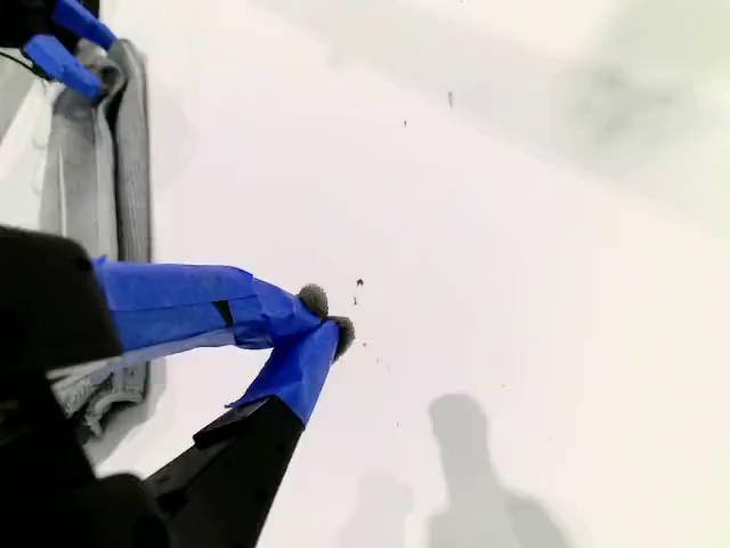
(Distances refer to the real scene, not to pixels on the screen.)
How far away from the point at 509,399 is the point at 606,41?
13.2cm

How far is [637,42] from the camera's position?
0.18 metres

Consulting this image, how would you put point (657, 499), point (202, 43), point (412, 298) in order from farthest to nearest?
1. point (202, 43)
2. point (412, 298)
3. point (657, 499)

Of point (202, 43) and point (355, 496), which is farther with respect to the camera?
point (202, 43)

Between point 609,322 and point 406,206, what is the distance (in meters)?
0.09

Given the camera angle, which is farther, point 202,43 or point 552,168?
point 202,43

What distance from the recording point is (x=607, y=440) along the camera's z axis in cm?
15.8

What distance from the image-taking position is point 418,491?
0.18m

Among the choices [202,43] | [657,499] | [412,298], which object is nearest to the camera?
[657,499]

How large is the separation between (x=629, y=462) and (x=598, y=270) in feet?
0.20

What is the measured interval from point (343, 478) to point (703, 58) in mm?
195

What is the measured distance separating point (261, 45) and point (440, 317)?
0.668 feet

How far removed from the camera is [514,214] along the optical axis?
0.619 feet

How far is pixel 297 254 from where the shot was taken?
239 mm

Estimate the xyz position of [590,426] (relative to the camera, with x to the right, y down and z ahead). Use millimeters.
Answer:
(69, 48, 162)

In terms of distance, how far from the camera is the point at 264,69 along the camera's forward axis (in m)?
0.29

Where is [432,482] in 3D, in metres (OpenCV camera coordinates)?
(0.022, 0.073, 0.182)

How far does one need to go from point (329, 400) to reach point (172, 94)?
24.2cm

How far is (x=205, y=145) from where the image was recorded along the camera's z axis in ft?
1.00

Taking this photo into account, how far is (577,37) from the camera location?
0.19 meters

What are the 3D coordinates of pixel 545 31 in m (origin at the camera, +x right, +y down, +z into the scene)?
(0.069, -0.094, 0.202)

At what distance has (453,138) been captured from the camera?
21.1cm
